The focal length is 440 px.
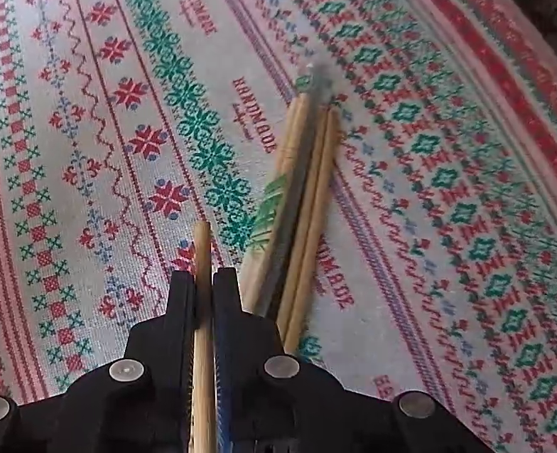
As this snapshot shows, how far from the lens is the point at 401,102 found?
0.20m

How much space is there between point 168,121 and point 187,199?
0.128 ft

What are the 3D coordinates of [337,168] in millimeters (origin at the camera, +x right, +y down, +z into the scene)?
(26, -25, 188)

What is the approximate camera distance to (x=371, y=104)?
199mm

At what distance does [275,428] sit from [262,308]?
88 mm

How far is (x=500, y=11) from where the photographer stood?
226mm

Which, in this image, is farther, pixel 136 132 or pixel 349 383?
pixel 136 132

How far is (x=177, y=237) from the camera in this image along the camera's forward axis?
171 mm

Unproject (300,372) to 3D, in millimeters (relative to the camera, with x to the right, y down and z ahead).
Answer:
(5, 28, 82)

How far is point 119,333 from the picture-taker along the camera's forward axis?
158 mm

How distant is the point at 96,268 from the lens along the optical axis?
16.4 cm

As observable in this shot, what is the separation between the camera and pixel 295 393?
0.251 ft

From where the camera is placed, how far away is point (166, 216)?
0.570 feet

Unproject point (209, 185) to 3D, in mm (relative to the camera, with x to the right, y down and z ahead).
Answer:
(-28, -17, 179)

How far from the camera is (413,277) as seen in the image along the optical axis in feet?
0.58

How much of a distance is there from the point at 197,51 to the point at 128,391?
0.17 meters

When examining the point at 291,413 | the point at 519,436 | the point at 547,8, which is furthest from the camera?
the point at 547,8

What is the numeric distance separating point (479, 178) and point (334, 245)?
81mm

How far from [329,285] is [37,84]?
16.8 cm

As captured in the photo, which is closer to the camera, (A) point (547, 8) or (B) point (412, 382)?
(B) point (412, 382)

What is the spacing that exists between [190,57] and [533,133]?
0.18 meters

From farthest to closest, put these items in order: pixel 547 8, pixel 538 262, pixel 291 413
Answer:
pixel 547 8 → pixel 538 262 → pixel 291 413

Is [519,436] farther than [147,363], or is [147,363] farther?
[519,436]
